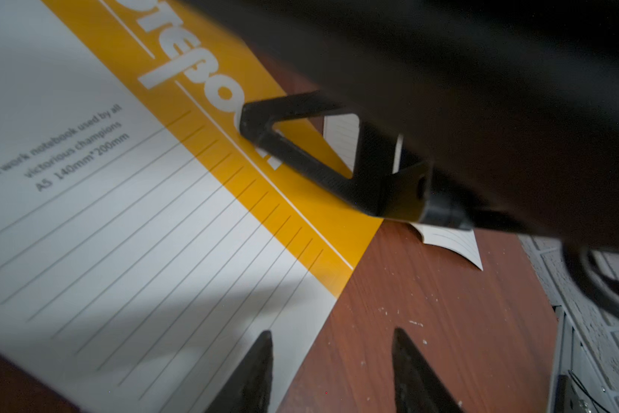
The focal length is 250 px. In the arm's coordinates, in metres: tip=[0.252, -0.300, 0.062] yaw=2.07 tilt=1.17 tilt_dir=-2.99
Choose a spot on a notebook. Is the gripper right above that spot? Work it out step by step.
Notebook: at (159, 243)
Spot straight below the gripper: (272, 347)
Offset right in the image ≈ -0.063 m
Offset up in the image ≈ 0.034 m
Image right, in the arm's axes = (cos(yaw), sin(yaw)) = (cos(2.07), sin(2.07)) = (-0.479, 0.878)
Image up, in the arm's axes = (-sin(yaw), cos(yaw)) = (-0.878, -0.479)
Move = offset right * image right + offset up * image up = -0.063 * (-0.479, 0.878) + 0.034 * (-0.878, -0.479) = (0.000, -0.072) m
New position = tip + move = (0.252, -0.300) + (0.000, -0.072) = (0.252, -0.372) m
Length of the move = sqrt(0.000^2 + (-0.072)^2) = 0.072 m
Lined up (within 0.02 m)? 0.072 >= 0.02, so no
